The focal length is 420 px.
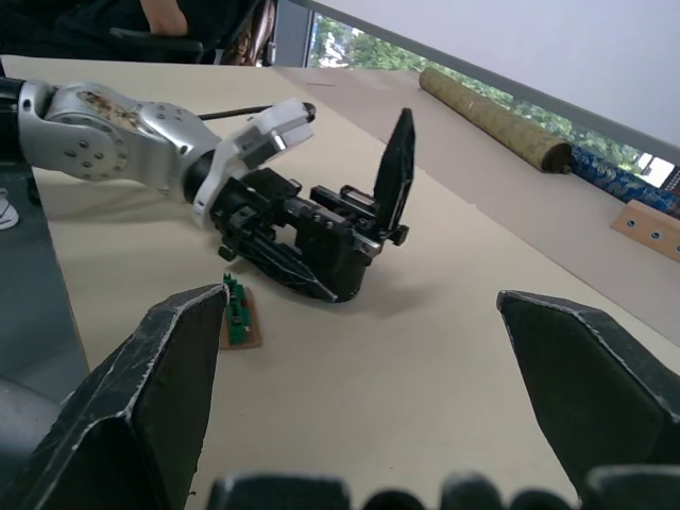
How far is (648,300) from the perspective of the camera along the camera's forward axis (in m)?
0.363

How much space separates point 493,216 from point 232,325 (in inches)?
12.06

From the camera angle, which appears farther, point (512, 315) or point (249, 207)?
point (249, 207)

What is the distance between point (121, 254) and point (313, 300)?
13.9 cm

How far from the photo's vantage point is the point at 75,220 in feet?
1.014

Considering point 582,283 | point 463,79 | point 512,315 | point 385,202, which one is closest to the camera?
point 512,315

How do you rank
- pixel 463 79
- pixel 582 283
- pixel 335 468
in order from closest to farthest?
pixel 335 468, pixel 582 283, pixel 463 79

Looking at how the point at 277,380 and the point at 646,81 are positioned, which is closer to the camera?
the point at 277,380

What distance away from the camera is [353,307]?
29.0cm

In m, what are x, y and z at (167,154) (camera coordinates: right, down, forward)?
(-0.124, -0.071, 0.294)

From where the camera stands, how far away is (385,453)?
20.8 cm

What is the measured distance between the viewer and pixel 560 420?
0.266 ft

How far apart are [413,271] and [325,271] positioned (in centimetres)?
8.8

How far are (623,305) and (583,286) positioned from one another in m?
0.033

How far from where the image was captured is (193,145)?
0.969 ft

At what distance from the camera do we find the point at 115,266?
0.914 ft

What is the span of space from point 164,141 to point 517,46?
2.502 feet

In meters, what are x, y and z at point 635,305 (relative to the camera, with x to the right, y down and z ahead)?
(0.255, 0.045, 0.353)

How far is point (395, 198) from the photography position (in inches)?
10.29

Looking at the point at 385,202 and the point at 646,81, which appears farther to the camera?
the point at 646,81

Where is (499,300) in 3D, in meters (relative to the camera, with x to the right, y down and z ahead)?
(0.039, 0.011, 0.102)

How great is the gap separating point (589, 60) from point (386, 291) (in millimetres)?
680

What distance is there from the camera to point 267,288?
0.289 m
